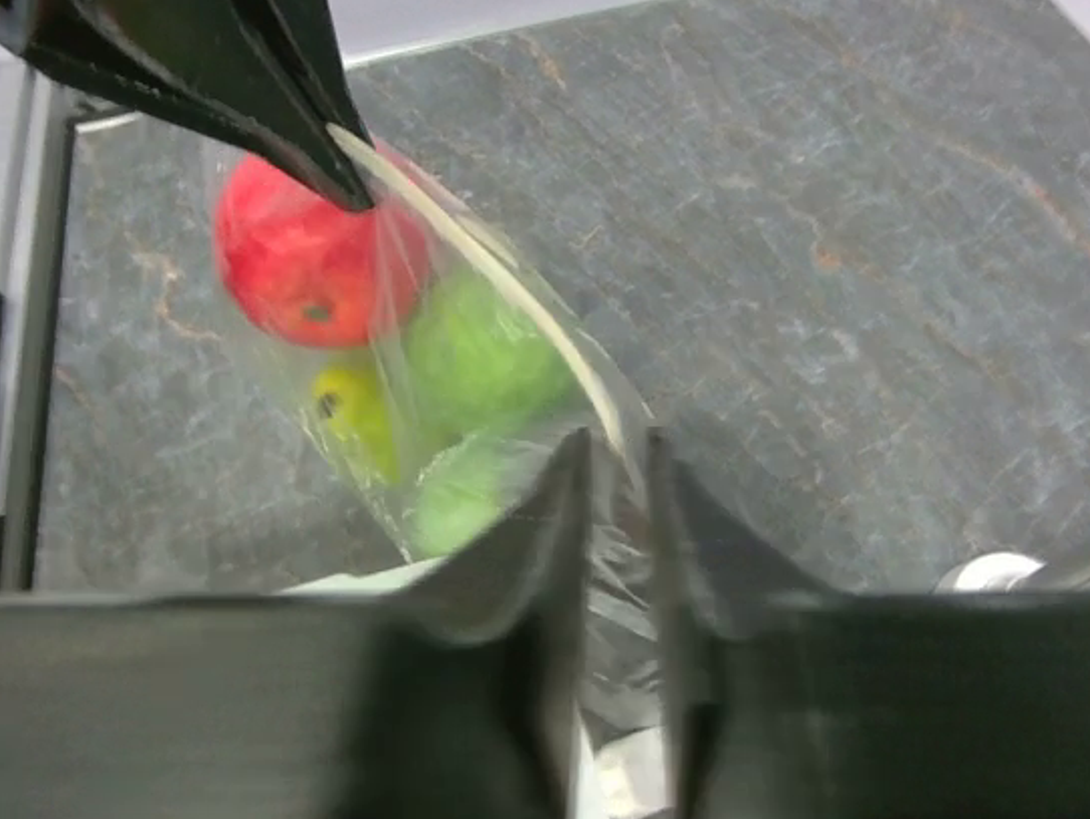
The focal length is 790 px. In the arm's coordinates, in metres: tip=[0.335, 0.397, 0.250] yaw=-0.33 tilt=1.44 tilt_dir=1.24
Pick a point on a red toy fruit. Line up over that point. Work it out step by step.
Red toy fruit: pixel (326, 276)
Spot straight below the gripper: (616, 680)
Error right in the picture: about -0.094 m
Error up in the picture: about 0.093 m
Picture right, in the arm's axes = (cos(yaw), sin(yaw)) = (cos(-0.33), sin(-0.33)) = (0.946, -0.324)
Picture up, in the arm's axes = (-sin(yaw), cos(yaw)) = (0.324, 0.946)
Move = error right * picture right + error up * picture up = -0.094 * (0.946, -0.324) + 0.093 * (0.324, 0.946) = (-0.059, 0.118) m
Target = tip + move = (0.335, 0.397) + (-0.059, 0.118) = (0.276, 0.515) m
Distance to move = sqrt((-0.059)^2 + 0.118^2) = 0.132 m
Lined up before moving (within 0.02 m)? 0.132 >= 0.02, so no
